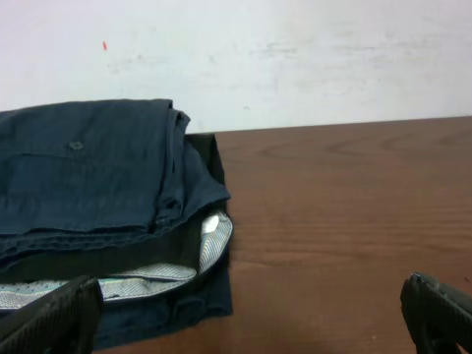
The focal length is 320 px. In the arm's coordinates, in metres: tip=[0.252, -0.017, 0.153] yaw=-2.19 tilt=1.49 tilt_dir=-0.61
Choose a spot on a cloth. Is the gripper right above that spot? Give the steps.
Cloth: at (75, 176)
Going straight down, the gripper lands: below the image
Gap right in the image ≈ -0.167 m
Gap up in the image ≈ 0.188 m
Image right, in the arm's axes = (cos(yaw), sin(yaw)) = (cos(-2.19), sin(-2.19)) = (-0.580, -0.814)
Image up, in the arm's axes = (-sin(yaw), cos(yaw)) = (0.814, -0.580)
Move = gap right · image right + gap up · image up = -0.167 · (-0.580, -0.814) + 0.188 · (0.814, -0.580) = (0.250, 0.027) m
New position = tip + move = (0.252, -0.017) + (0.250, 0.027) = (0.502, 0.010) m
Length of the move = √(0.250² + 0.027²) = 0.251 m
Lined up (within 0.02 m)? 0.251 ≥ 0.02, so no
